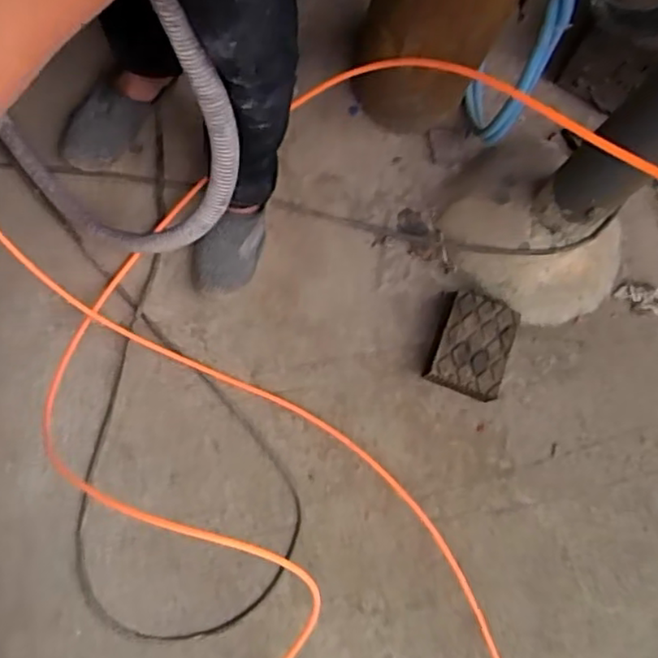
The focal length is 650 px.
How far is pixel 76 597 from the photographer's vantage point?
109.5 cm

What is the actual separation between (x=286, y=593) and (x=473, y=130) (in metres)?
1.07

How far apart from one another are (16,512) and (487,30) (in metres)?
1.15

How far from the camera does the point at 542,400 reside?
1320 mm

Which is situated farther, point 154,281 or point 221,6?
point 154,281

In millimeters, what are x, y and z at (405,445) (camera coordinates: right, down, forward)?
(146, 222, 1234)

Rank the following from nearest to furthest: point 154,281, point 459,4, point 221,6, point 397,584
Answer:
point 221,6
point 459,4
point 397,584
point 154,281

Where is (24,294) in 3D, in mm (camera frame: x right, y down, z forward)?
(-583, -66, 1241)

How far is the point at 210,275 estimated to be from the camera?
1.23 m

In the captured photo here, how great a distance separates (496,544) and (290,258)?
678 mm

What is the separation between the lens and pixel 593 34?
1368 mm

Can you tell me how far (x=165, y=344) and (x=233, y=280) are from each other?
0.574 feet

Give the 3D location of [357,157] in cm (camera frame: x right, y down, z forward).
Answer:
(6.2, -37.8, 142.3)

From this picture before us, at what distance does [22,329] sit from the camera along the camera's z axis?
1217mm

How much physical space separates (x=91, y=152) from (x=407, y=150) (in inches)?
26.27

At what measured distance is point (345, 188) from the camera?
1403 mm

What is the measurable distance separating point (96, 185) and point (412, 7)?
686 mm

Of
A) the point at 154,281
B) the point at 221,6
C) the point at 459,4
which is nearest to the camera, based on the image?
the point at 221,6

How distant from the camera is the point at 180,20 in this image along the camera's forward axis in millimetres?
744

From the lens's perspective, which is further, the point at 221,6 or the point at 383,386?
the point at 383,386

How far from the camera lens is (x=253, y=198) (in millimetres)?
1268

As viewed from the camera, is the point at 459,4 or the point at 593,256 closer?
the point at 459,4

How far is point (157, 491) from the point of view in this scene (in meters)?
1.16
